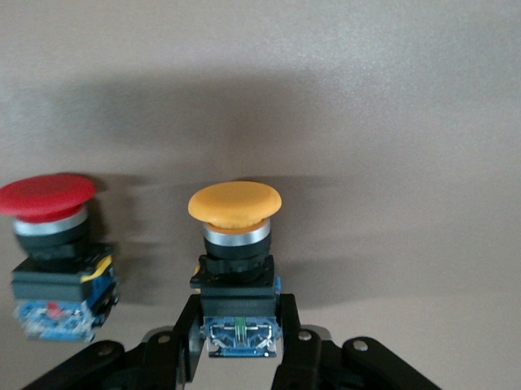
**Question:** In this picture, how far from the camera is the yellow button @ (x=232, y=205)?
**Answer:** 13.0 cm.

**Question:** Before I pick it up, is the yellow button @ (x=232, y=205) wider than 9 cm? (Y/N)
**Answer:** N.

